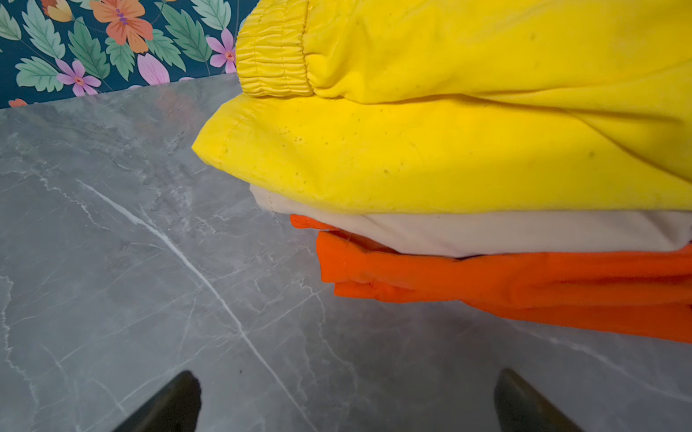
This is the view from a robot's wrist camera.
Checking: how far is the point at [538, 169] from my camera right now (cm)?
13.0
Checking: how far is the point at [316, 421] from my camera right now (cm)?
15.0
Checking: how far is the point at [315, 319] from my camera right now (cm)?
18.1
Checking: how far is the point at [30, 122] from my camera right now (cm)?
40.0
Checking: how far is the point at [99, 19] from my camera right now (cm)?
39.2
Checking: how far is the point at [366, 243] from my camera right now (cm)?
18.0
